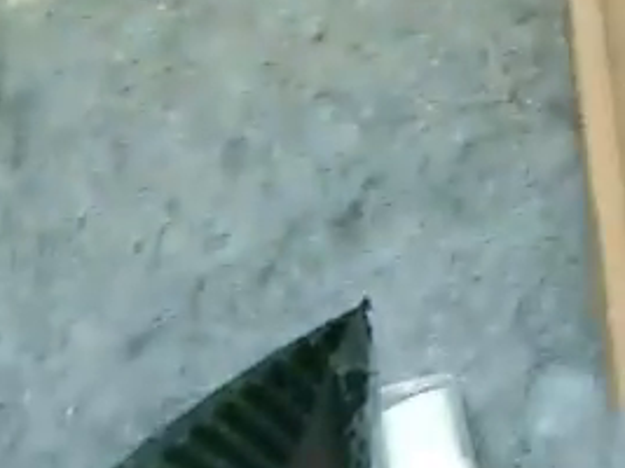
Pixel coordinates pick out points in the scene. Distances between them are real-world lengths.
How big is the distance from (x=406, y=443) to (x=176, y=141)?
0.084 metres

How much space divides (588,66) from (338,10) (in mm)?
73

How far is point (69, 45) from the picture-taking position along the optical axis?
24.3 cm

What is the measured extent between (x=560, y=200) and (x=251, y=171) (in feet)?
0.216

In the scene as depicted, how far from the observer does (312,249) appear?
0.726 ft

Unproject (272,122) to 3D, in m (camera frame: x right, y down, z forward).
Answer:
(-0.009, -0.024, 0.228)

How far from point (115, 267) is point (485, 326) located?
80mm

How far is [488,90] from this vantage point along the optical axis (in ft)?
0.716

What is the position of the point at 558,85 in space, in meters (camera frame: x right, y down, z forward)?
(0.051, -0.031, 0.215)

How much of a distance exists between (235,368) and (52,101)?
0.243ft

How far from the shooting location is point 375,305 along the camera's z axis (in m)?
0.216

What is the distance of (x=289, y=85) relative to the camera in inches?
9.00

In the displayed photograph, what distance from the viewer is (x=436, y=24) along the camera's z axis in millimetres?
223

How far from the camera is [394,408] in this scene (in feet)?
0.651

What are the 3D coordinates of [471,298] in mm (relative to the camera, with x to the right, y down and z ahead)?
(32, 13, 212)

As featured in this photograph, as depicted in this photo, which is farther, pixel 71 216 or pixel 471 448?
pixel 71 216

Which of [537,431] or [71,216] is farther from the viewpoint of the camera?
[71,216]

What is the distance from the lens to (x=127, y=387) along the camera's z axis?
0.226m

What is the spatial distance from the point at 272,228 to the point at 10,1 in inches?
3.30

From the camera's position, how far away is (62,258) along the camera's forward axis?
0.768 ft
